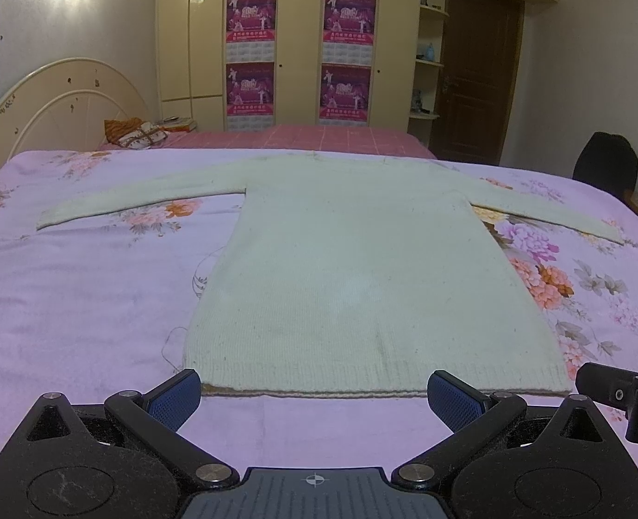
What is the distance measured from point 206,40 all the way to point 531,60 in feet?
9.674

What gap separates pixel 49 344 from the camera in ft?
0.865

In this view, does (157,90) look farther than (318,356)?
Yes

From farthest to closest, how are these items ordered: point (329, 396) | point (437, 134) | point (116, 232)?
point (437, 134) → point (116, 232) → point (329, 396)

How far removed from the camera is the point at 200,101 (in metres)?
2.539

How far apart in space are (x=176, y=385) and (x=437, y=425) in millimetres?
199

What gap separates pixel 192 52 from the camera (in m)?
2.294

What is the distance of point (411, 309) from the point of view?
33.3cm

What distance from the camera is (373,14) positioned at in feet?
7.027

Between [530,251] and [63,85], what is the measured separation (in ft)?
6.694

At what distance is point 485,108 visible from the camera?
2.891m

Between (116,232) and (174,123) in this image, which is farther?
(174,123)

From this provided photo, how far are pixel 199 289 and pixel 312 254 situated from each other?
0.137 m

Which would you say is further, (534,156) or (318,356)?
(534,156)

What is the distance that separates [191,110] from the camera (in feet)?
8.472

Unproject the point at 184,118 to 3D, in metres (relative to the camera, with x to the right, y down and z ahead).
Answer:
(-1.129, -1.228, 2.604)

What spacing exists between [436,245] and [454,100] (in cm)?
309.3

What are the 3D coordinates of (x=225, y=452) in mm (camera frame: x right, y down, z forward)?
(-65, 132, 203)

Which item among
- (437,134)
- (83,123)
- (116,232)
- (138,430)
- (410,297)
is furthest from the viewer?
(437,134)

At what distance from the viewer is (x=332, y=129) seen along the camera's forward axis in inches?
83.04

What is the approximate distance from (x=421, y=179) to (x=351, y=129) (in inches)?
65.95

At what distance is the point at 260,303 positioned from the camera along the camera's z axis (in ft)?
1.084

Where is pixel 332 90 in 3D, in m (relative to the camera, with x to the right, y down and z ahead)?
(0.113, -1.366, 2.524)
